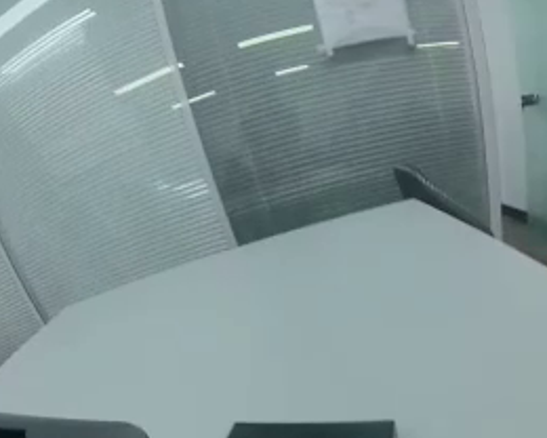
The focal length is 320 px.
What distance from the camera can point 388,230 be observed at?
0.559 m

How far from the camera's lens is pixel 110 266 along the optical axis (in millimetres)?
1428

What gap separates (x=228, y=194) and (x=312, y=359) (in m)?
1.087

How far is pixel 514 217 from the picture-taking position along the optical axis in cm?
229.8

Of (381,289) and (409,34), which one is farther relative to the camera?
(409,34)

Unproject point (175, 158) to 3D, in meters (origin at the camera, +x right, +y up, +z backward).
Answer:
(-0.381, 0.239, -1.303)

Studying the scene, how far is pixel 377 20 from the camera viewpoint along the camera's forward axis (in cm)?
112.9

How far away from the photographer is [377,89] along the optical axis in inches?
46.72

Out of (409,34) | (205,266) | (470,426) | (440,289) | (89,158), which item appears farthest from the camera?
(89,158)

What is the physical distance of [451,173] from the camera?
4.012ft

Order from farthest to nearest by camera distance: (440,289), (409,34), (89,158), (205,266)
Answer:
(89,158) > (409,34) > (205,266) > (440,289)

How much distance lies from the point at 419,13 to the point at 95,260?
1.666m

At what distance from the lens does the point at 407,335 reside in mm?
263

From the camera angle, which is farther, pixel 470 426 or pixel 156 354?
pixel 156 354

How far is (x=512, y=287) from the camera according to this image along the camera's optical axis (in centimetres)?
27.0

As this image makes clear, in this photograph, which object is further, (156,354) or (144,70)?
(144,70)

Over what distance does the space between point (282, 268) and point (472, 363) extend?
373 mm

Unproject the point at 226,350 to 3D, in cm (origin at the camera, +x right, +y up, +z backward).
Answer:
(-6.0, -14.8, -35.3)

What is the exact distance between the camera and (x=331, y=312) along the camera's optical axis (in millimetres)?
352

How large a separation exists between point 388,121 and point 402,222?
764 millimetres

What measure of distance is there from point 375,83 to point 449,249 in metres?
0.969

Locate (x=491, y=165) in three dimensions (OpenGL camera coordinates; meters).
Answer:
(0.896, 0.276, -1.184)

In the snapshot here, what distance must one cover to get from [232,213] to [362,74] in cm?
73.1
